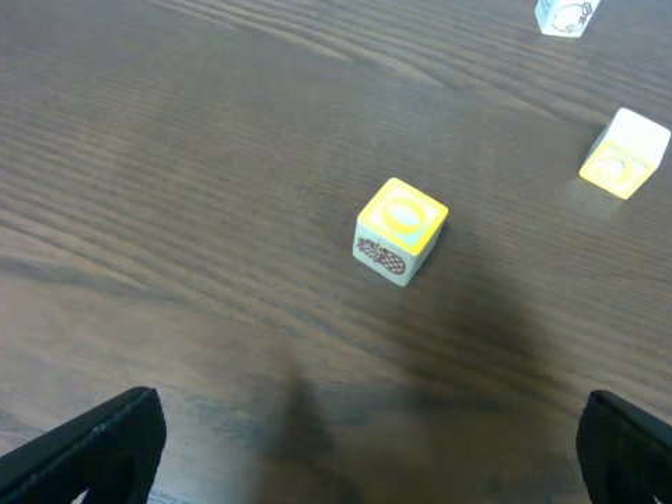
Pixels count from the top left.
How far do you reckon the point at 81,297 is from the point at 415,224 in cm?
Around 14.4 cm

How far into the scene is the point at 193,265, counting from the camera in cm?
Around 20.9 cm

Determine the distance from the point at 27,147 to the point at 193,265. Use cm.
Around 11.2 cm

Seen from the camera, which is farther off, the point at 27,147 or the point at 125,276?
The point at 27,147

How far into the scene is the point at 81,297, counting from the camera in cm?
Around 19.9 cm

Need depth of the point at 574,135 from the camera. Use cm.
Around 26.4 cm

